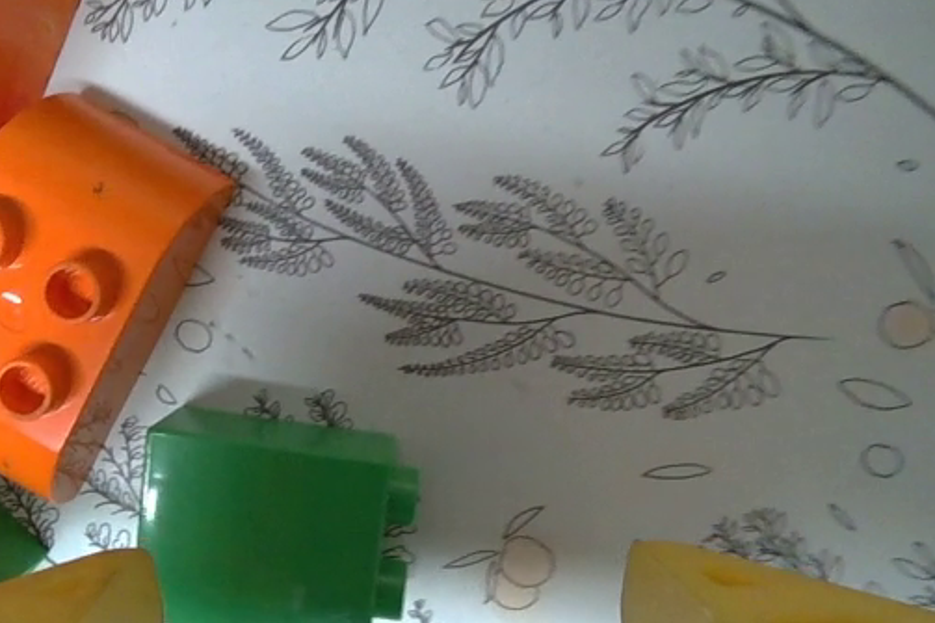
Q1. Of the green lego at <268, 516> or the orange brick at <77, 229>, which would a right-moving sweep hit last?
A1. the green lego

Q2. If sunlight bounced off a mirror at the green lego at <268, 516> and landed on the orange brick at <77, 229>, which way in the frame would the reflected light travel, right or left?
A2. left

